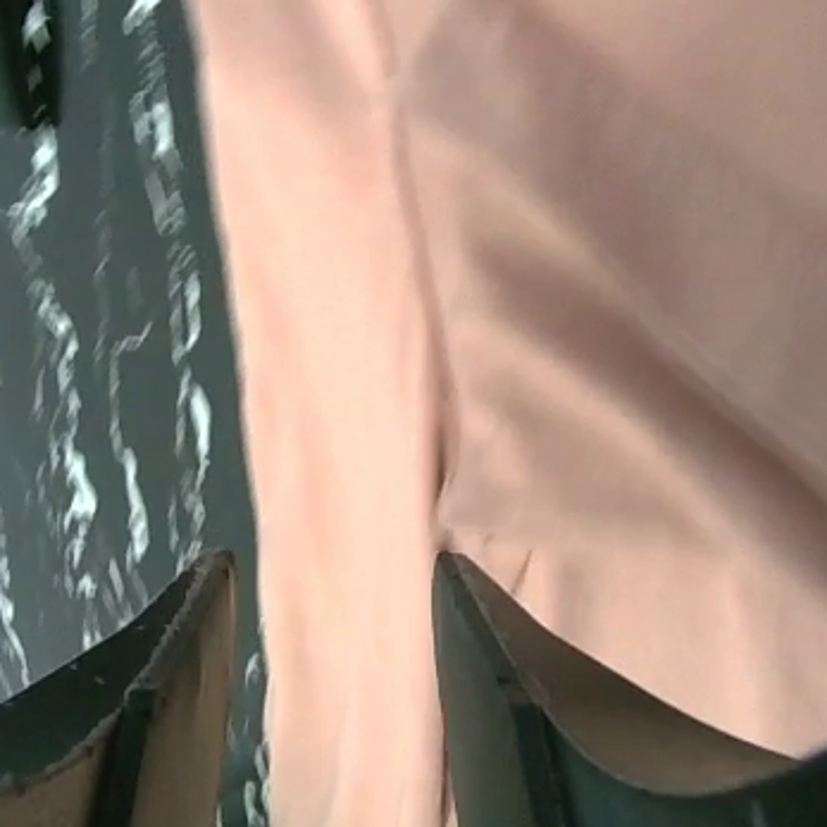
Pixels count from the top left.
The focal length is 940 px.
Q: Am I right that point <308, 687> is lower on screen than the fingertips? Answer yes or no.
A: Yes
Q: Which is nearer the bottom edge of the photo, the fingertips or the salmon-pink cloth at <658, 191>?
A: The fingertips
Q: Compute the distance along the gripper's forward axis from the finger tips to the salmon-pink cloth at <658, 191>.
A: Roughly 47 millimeters
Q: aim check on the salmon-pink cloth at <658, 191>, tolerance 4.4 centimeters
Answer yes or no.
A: No
